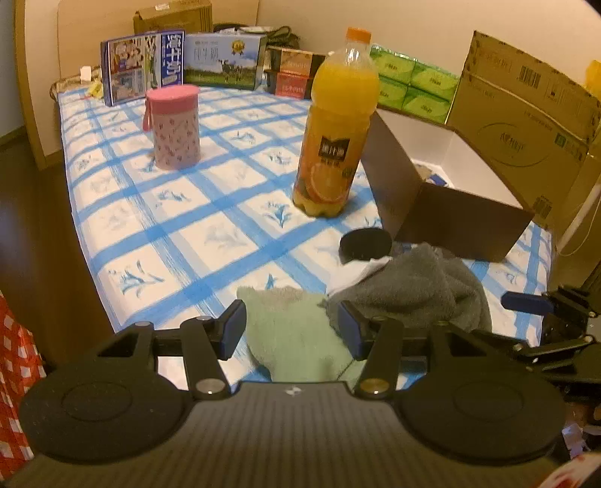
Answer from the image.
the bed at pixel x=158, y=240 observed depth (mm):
330
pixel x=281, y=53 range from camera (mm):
772
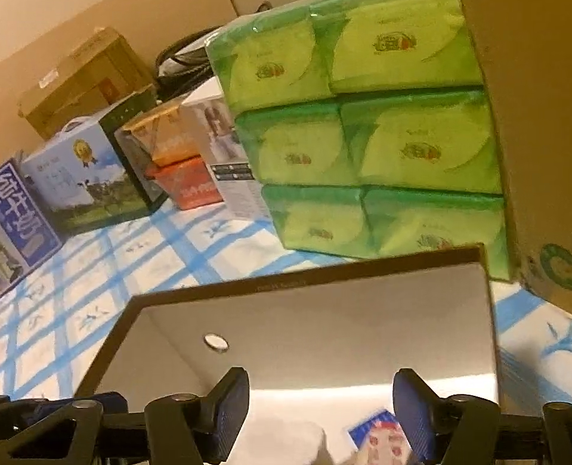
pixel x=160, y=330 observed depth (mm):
323
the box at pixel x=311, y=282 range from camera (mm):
262
